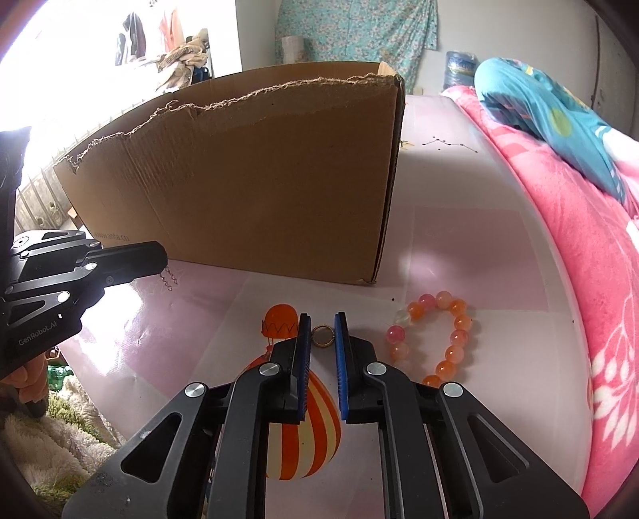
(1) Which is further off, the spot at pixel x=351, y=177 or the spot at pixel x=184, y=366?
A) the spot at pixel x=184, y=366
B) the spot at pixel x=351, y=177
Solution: A)
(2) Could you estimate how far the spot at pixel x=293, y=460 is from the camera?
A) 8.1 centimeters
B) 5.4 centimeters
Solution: A)
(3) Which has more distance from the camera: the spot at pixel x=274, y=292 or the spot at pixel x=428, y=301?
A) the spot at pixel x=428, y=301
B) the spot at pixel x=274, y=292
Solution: B)
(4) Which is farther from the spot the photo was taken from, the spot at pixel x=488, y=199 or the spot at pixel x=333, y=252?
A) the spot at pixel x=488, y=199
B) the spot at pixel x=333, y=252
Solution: A)
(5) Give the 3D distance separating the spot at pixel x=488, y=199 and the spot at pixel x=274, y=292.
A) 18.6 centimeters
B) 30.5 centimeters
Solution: A)
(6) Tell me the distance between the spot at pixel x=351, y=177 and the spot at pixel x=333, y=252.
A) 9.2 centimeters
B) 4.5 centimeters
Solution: B)
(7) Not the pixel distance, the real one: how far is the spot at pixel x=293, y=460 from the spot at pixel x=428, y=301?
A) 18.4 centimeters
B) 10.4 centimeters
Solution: B)
